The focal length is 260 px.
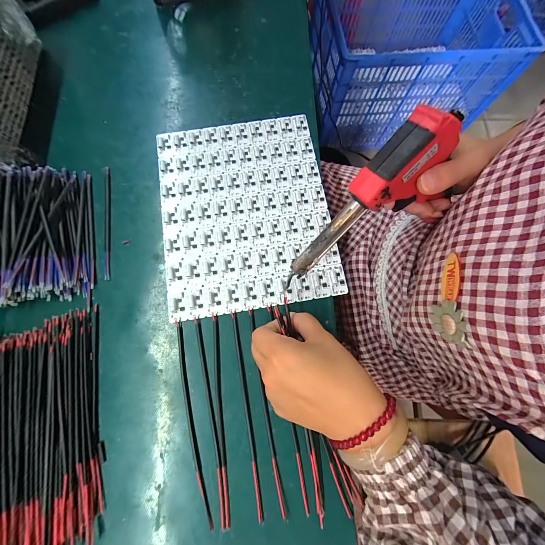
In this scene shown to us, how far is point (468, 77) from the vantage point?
88.2 cm

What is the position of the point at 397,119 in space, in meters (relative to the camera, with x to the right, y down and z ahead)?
(0.493, -0.603, 1.026)

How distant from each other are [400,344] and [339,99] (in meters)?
0.886

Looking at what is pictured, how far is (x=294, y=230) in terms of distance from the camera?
306 millimetres

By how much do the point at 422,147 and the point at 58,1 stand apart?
1.702 ft

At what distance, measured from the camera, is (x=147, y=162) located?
12.82 inches

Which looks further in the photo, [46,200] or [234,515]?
[46,200]

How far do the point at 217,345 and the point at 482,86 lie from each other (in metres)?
1.262

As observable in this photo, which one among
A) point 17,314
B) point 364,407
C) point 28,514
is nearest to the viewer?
point 364,407

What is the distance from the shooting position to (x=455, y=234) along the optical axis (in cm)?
21.7

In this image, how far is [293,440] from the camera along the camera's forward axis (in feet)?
0.833

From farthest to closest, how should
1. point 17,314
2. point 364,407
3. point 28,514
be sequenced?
1. point 17,314
2. point 28,514
3. point 364,407

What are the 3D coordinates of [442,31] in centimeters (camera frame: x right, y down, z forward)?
(73.0, -103.3, 111.8)

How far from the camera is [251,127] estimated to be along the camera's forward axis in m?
0.339

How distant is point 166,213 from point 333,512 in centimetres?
34.7

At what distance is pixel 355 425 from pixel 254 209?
239mm

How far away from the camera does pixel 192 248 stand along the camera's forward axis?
300 millimetres

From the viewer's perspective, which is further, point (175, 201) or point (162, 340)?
point (175, 201)

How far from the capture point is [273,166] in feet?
1.071

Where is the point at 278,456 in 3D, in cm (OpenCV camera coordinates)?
(0.5, 17.5, 24.8)

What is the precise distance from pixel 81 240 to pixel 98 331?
107mm

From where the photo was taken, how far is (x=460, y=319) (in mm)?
187

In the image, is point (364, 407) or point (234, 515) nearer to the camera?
point (364, 407)
